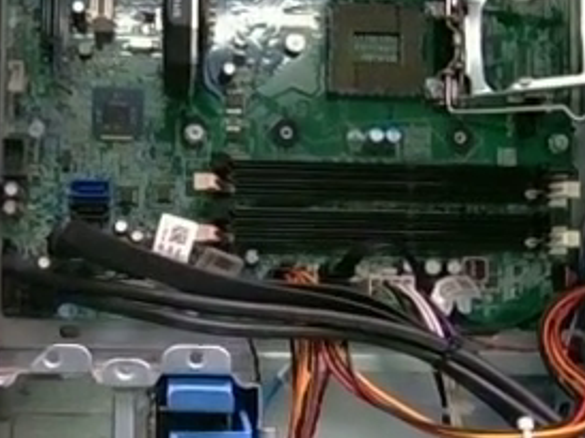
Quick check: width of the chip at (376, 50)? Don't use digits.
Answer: four centimetres
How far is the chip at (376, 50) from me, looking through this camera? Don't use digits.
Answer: thirty-six centimetres
